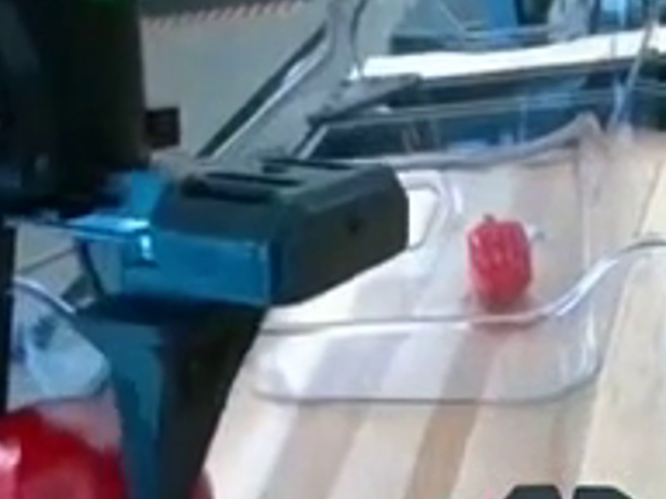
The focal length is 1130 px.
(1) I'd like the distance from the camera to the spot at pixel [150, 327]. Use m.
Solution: Estimated at 0.248 m.
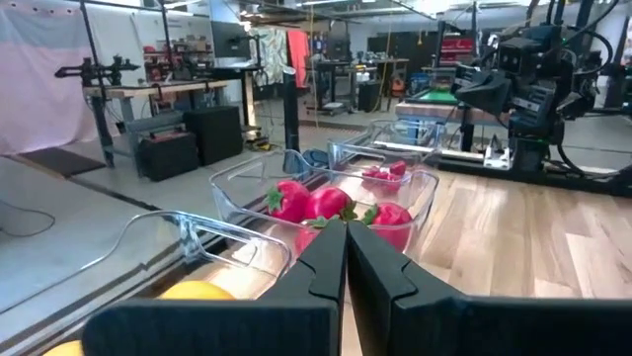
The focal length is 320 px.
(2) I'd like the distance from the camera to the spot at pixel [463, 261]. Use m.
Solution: Estimated at 0.403 m.
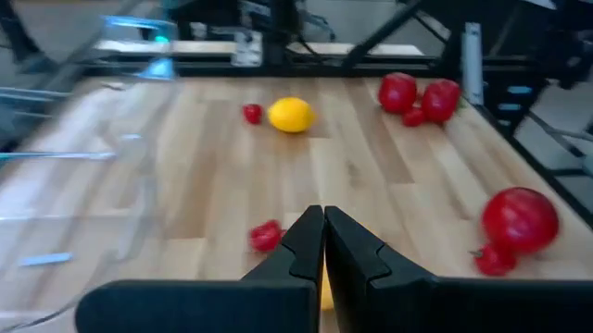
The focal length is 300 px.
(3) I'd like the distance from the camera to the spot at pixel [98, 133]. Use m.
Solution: Estimated at 0.436 m.
